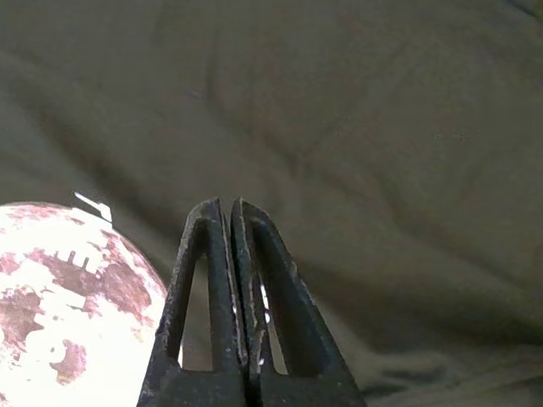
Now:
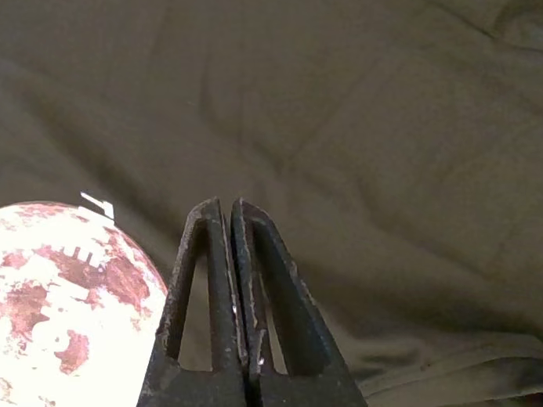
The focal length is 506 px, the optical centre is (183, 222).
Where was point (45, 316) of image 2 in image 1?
[38, 325]
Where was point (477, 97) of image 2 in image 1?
[517, 85]
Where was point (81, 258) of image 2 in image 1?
[76, 263]
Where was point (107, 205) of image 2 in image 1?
[104, 206]
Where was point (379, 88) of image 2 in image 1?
[406, 75]
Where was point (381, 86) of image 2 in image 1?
[409, 73]
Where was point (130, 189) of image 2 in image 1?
[130, 189]
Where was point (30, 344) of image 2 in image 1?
[24, 355]
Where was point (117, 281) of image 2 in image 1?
[115, 288]
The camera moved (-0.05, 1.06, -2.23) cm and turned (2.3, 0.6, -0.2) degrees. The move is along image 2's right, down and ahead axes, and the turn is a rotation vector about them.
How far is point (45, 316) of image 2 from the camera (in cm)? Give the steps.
Same point in image 1: (38, 325)
Lens distortion: small
With the camera's turn undone = (38, 325) rotated by (-2.3, -0.6, 0.2) degrees = (31, 346)
Disparity in y = 346 - 316 = 30 px
Pixels from centre = 346 - 222 = 124 px
Depth = (focal length * move down - pixels from centre * move ahead) / disparity = (506 * 1.06 - 124 * (-2.23)) / 30 = (536.36 - (-276.52)) / 30 = 812.88 / 30 = 27.1 cm
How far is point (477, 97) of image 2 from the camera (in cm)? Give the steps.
Same point in image 1: (517, 85)
Lens distortion: small
With the camera's turn undone = (517, 85) rotated by (-2.3, -0.6, 0.2) degrees = (507, 109)
Disparity in x = 507 - 477 = 30 px
Pixels from centre = 507 - 183 = 324 px
Depth = (focal length * move right - pixels from centre * move ahead) / disparity = (506 * (-0.05) - 324 * (-2.23)) / 30 = (-25.3 - (-722.52)) / 30 = 697.22 / 30 = 23.2 cm
